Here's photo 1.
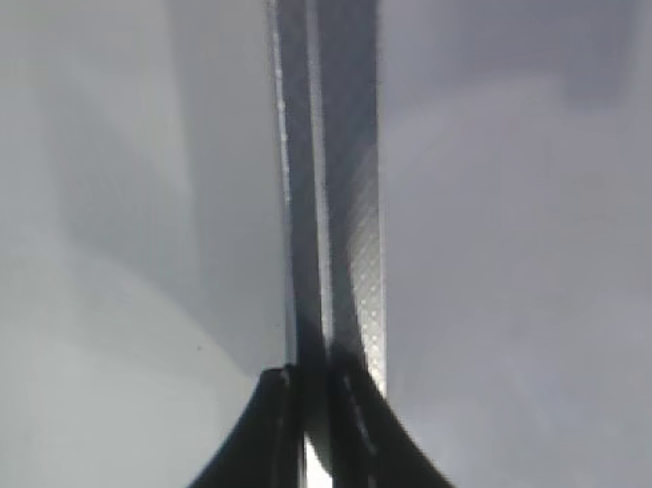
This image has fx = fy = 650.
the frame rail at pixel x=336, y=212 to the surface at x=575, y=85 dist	4 cm.
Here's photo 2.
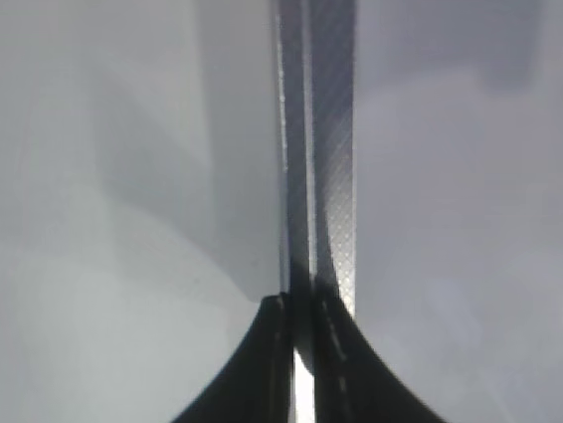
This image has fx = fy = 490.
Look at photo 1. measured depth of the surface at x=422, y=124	10 cm.
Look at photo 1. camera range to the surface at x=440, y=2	10 cm.
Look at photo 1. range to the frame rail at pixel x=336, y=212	10 cm.
